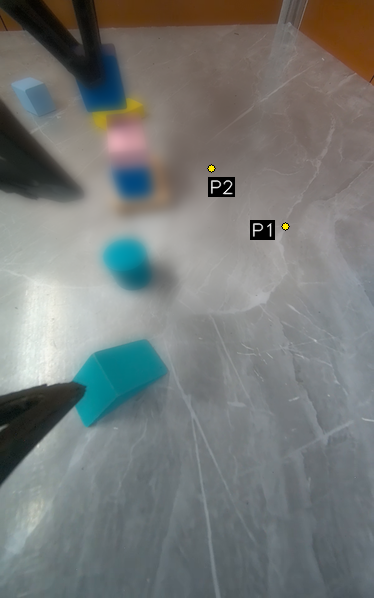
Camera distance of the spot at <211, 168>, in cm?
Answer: 25.5 centimetres
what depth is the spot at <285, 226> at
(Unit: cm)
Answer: 21.5 centimetres
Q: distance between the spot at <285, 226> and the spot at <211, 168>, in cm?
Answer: 11.4 centimetres
